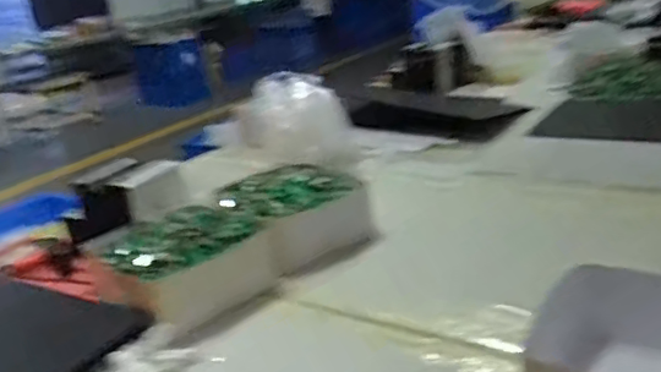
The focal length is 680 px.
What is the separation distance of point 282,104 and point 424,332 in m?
0.712

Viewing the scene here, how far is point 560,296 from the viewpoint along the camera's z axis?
0.835 meters

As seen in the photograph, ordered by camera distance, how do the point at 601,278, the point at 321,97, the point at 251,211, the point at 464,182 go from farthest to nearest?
1. the point at 321,97
2. the point at 464,182
3. the point at 251,211
4. the point at 601,278

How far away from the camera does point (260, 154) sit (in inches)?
61.36

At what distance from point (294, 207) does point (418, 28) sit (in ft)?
3.936

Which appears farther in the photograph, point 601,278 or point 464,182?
point 464,182

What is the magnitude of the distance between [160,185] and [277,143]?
0.433 metres

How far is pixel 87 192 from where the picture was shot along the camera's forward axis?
1.103 metres

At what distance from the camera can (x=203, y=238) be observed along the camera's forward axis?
0.975 m

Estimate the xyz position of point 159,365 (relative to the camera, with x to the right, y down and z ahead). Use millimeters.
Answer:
(-201, 211, 803)

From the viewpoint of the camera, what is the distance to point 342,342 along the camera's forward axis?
81.6 centimetres

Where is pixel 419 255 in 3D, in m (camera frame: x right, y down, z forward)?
(0.151, 0.118, 1.164)

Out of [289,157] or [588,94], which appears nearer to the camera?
[289,157]

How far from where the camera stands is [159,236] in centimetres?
97.9

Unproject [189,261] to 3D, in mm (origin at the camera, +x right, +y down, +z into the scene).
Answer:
(-192, 102, 929)

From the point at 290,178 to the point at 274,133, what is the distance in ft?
1.128

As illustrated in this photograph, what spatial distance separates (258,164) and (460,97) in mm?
759

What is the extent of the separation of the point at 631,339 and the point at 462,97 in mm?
1317

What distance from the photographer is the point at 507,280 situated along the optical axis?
1079 millimetres

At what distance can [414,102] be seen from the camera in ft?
7.705

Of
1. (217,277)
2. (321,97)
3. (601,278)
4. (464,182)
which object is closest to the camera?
(601,278)

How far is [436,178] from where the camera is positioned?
126.7 centimetres

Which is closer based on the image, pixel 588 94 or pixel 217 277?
pixel 217 277
